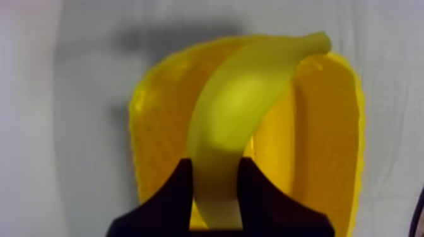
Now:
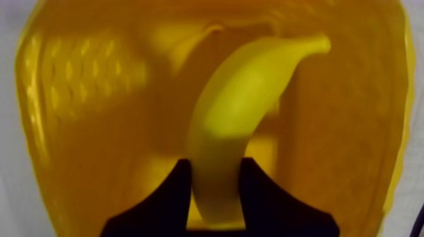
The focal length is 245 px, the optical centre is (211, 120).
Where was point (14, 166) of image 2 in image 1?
[80, 184]
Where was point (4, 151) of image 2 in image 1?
[72, 171]
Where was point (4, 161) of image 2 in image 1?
[71, 179]
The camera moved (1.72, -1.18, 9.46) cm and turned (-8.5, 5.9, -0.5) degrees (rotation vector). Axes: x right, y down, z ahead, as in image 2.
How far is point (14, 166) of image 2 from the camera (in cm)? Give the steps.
Same point in image 1: (80, 184)
Lens distortion: too large to triangulate
Depth ≈ 25.5 cm
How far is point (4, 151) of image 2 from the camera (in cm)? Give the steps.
Same point in image 1: (72, 171)
Lens distortion: too large to triangulate
Depth ≈ 25.2 cm
